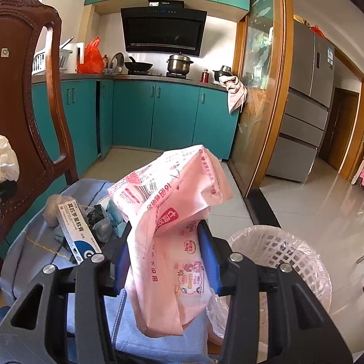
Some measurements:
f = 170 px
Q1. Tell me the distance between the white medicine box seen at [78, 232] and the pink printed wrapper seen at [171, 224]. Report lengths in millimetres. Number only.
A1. 240

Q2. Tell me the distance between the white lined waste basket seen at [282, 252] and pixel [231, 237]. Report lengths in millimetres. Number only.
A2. 168

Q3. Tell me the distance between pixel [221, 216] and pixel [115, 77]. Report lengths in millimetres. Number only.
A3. 1500

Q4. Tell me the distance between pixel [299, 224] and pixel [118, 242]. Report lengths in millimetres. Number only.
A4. 1478

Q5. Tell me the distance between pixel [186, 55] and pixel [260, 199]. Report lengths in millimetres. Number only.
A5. 1742

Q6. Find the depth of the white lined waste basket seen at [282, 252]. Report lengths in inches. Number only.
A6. 13.4

